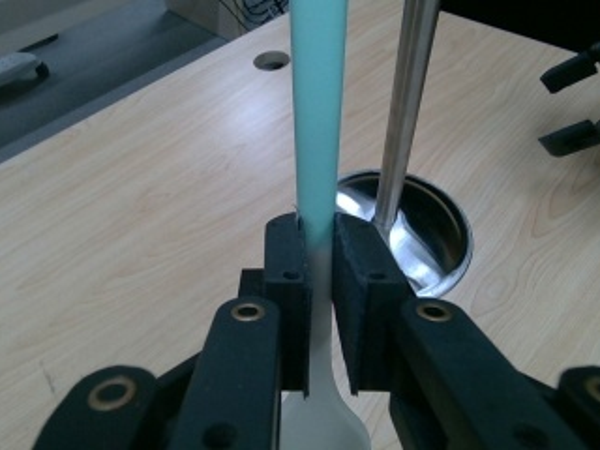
Work out how far the spatula @ 319,113 is from the camera's viewpoint.
A) 8.3 centimetres
B) 16.0 centimetres
C) 30.9 centimetres
A
Point 113,317 and point 239,83: which one is nearer to the camera?
A) point 239,83
B) point 113,317
B
depth of point 284,119
A) 46.7 centimetres
B) 89.7 centimetres
C) 172.5 centimetres
A
Can you tell me whether point 233,77 or point 240,235 is closer to the camera?
A) point 233,77
B) point 240,235
B
i need the depth for point 542,359
A) 29.0 centimetres
B) 20.7 centimetres
A
How far back from the lens is point 439,105?
A) 160.2 centimetres
B) 86.4 centimetres
C) 46.6 centimetres
D) 25.2 centimetres
C
